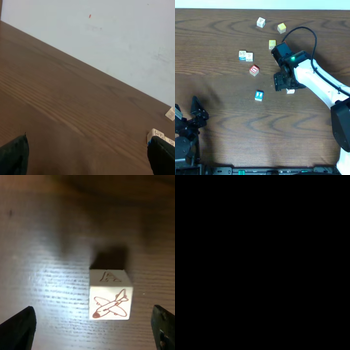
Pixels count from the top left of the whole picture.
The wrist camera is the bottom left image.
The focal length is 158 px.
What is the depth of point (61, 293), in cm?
14.3
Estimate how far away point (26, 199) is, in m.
0.116
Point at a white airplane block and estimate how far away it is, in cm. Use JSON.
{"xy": [110, 298], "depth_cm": 11.1}
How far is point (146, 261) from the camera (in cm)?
13.4
